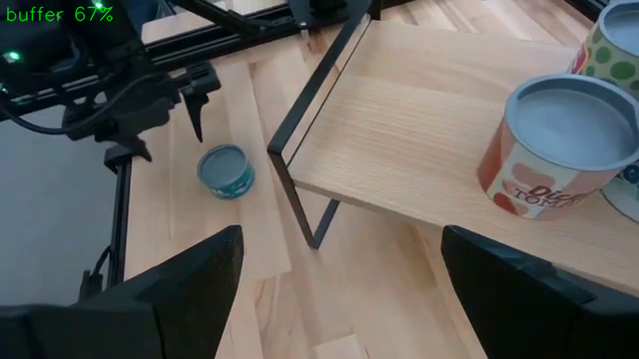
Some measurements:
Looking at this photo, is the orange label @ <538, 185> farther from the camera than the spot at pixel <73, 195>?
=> No.
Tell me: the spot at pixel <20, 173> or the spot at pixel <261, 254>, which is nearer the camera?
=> spot at pixel <261, 254>
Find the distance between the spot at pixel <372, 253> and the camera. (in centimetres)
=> 34.9
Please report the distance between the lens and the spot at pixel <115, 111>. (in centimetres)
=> 32.8
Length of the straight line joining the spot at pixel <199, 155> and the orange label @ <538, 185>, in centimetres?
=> 40.5
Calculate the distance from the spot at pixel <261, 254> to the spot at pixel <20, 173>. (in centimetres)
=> 193.9
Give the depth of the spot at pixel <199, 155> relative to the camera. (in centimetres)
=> 45.6
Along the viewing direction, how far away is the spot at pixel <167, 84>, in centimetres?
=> 33.5
